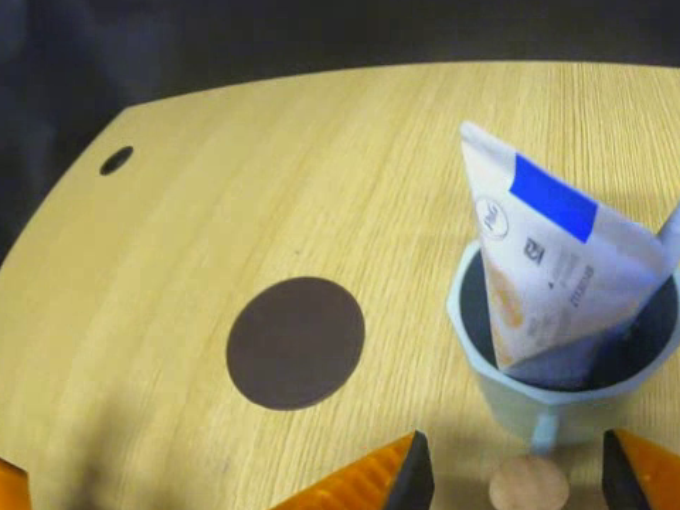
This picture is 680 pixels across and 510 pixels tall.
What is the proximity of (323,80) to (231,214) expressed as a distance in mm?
217

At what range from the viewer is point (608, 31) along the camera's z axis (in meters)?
0.313

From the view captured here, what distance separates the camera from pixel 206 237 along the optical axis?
359 millimetres

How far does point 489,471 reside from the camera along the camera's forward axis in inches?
7.12

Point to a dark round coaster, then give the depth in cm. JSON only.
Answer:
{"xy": [293, 340], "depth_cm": 26.6}

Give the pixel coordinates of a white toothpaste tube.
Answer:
(551, 269)

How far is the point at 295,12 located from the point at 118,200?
11.38 inches

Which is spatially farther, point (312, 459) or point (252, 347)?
point (252, 347)

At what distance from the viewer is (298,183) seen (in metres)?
0.360

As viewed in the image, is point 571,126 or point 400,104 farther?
point 400,104

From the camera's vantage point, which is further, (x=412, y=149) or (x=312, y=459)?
(x=412, y=149)

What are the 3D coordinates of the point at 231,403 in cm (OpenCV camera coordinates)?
(-7.1, 9.6, 25.6)

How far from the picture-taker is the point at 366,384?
23.3 centimetres

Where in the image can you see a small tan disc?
[530,489]

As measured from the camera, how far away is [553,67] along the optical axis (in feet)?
1.208

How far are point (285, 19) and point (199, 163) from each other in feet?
0.627

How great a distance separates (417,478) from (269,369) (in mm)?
145

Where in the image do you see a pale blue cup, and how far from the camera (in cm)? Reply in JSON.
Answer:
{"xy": [505, 391], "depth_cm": 12.2}

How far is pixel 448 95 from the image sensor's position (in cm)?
38.2

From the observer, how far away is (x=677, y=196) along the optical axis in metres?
0.232

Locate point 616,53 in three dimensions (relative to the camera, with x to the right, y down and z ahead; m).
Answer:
(0.244, -0.223, 0.331)
